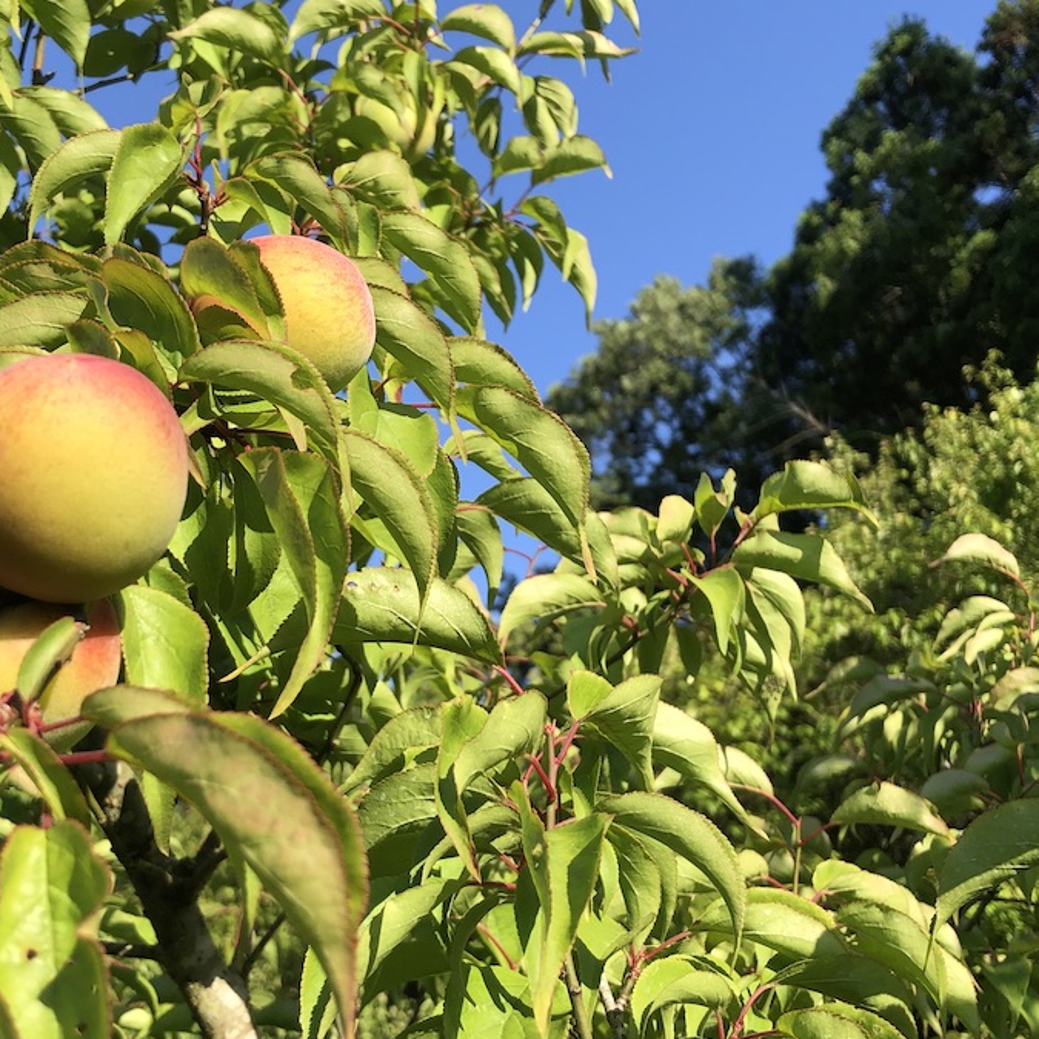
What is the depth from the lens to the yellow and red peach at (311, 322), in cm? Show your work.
Edge pixels: (289, 235), (340, 390)
Physical span parallel to the image plane ≈ 3.4 cm
Span in pixels = sqrt((340 - 289)^2 + (390 - 235)^2) = 163 px
Focal length ≈ 1630 px
Depth = focal length * physical span / span in pixels = 1630 * 3.4 / 163 = 34.0 cm
